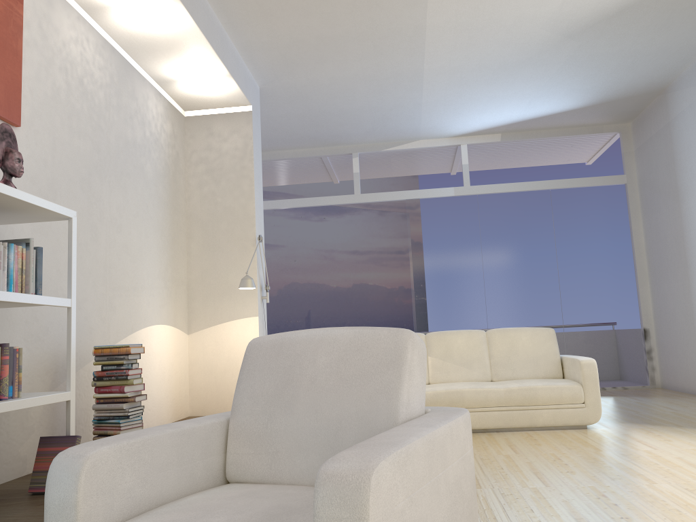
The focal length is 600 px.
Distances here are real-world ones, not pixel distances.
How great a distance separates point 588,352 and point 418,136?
371cm

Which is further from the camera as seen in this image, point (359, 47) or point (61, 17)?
point (359, 47)

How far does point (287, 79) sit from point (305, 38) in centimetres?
89

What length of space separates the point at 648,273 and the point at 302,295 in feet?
24.6

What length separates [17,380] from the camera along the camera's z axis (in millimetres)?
2712

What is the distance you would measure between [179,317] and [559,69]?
471 centimetres

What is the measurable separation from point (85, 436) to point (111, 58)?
111 inches

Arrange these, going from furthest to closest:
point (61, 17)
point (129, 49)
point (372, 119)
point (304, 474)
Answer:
1. point (372, 119)
2. point (129, 49)
3. point (61, 17)
4. point (304, 474)

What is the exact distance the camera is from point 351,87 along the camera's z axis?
666cm

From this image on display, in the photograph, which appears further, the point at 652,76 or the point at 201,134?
the point at 652,76

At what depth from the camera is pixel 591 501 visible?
286 cm

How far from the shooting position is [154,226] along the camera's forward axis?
5282 millimetres

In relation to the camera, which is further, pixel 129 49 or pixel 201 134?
pixel 201 134

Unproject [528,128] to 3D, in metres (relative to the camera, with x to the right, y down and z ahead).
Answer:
(2.49, -1.82, 8.31)

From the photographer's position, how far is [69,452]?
1562mm

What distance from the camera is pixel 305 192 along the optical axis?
1445 centimetres

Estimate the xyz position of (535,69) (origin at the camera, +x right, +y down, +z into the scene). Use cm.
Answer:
(200, -205, 644)

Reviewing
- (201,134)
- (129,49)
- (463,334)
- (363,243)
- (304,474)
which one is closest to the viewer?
(304,474)

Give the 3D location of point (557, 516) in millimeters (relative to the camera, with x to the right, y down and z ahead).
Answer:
(925, 1125, 2658)

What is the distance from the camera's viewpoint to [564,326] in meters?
8.08

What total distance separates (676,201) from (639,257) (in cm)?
121

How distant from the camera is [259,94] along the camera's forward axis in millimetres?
6739

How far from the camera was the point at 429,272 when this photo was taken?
835 centimetres
